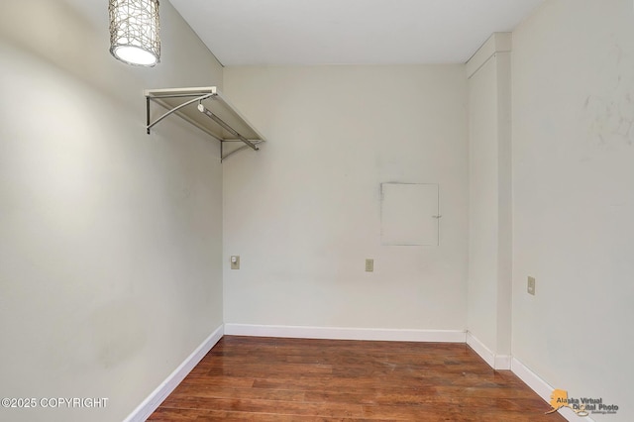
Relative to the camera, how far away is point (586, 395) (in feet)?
4.64

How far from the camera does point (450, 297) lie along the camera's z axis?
245 centimetres

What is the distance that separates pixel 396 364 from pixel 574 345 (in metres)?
1.09

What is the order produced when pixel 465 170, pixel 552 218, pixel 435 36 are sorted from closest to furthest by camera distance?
pixel 552 218 → pixel 435 36 → pixel 465 170

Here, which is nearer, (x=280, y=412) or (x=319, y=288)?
(x=280, y=412)

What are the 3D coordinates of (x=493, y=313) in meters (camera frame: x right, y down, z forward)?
(1.32, 0.77, 2.04)

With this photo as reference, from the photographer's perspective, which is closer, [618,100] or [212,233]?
[618,100]

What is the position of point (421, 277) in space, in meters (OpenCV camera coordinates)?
(0.94, 0.60, 2.46)

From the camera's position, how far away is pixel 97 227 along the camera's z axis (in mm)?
1207

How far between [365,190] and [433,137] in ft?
2.54

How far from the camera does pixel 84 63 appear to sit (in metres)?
1.15

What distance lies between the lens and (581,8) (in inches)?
57.4

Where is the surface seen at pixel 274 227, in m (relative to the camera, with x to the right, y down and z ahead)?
(-0.39, 0.15, 2.52)

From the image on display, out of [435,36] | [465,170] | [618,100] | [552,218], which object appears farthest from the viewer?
[465,170]

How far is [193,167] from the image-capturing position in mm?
2016

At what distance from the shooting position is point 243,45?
2201mm

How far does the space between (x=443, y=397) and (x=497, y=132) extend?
186cm

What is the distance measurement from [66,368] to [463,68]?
326 cm

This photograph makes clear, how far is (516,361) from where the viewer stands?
195 cm

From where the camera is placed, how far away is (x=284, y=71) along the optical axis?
2506 millimetres

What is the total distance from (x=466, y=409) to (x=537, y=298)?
83cm

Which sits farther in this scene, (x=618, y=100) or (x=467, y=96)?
(x=467, y=96)

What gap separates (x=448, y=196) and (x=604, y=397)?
154cm
